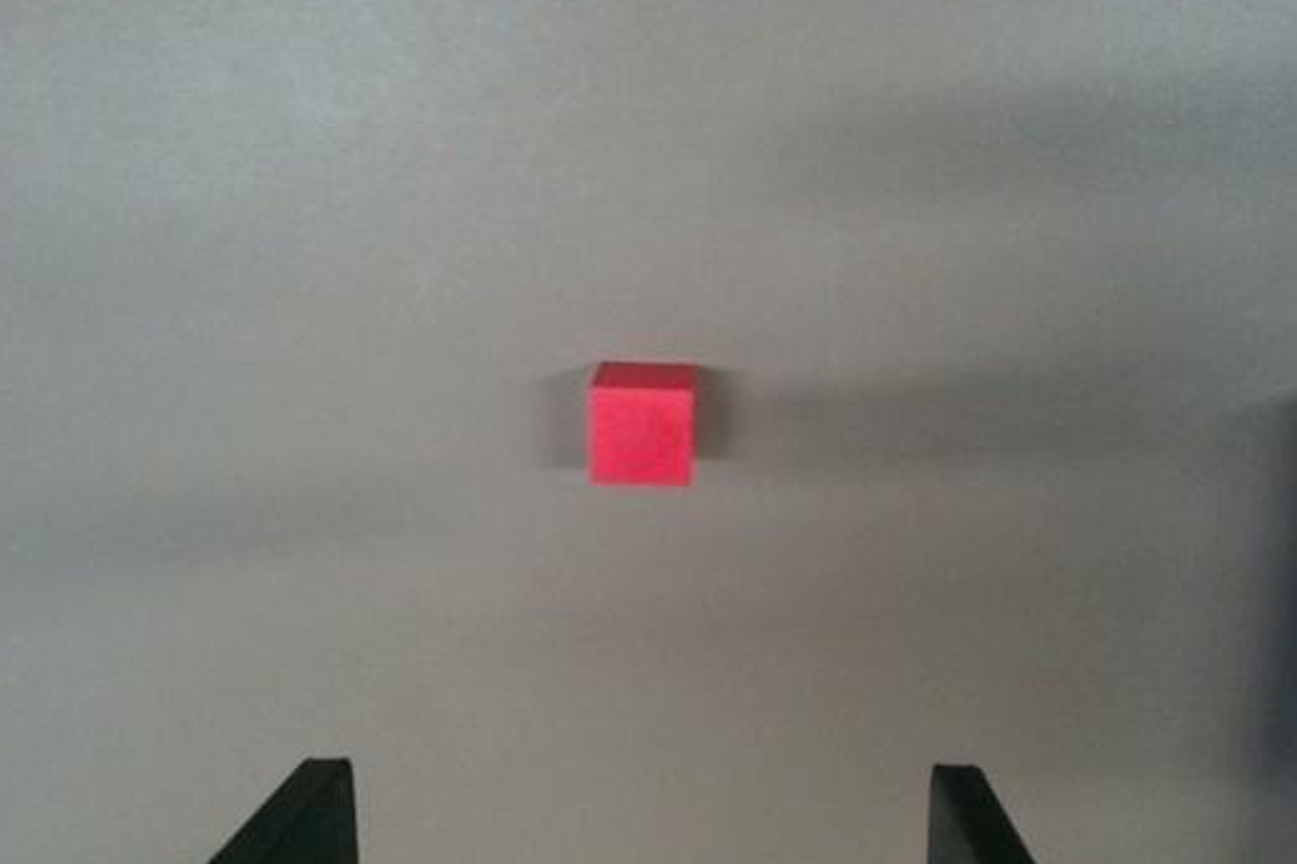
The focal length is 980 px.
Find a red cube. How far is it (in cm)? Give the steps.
Location: (643, 401)
Edges: (589, 422), (692, 425)
Apparent size = sqrt((692 - 589)^2 + (425 - 422)^2) = 103 px
True size ≈ 3.5 cm
Depth = focal length * true size / apparent size = 980 * 3.5 / 103 = 33.3 cm
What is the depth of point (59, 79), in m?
0.309
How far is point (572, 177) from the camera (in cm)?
31.7
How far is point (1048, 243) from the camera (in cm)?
32.6
